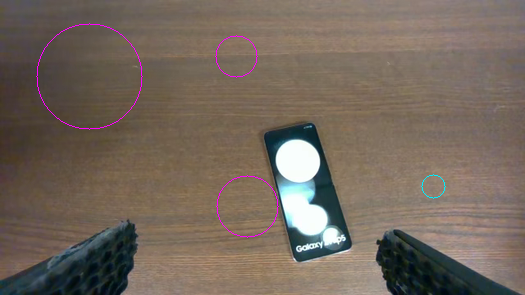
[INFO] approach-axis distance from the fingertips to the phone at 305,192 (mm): 198
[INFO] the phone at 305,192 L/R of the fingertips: right
